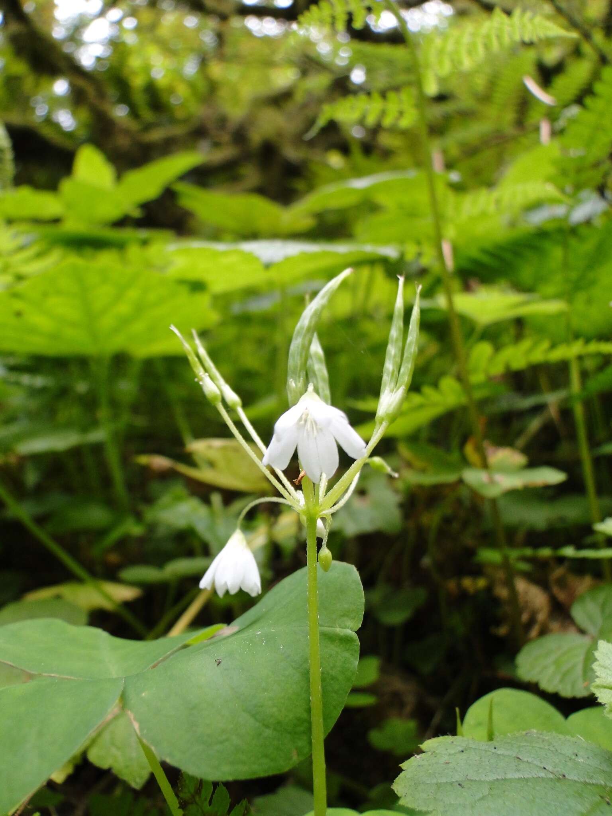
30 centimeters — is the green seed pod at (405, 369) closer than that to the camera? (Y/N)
Y.
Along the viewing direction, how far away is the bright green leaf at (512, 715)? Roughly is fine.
18 centimeters.
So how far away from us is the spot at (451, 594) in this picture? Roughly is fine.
28 centimeters.
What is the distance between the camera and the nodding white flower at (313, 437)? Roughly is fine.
14 centimeters.
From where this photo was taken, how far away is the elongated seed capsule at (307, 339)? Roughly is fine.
15 centimeters.
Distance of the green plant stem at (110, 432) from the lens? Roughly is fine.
32 centimeters.
